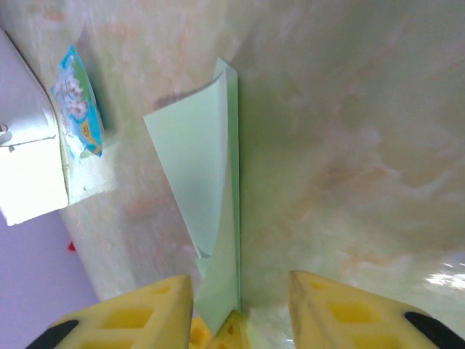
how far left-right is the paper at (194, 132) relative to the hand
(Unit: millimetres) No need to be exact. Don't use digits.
Twenty-five millimetres left.
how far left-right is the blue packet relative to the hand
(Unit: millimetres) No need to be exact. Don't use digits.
One hundred forty-four millimetres left.
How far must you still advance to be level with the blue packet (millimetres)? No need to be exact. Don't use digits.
One hundred eighty-six millimetres.
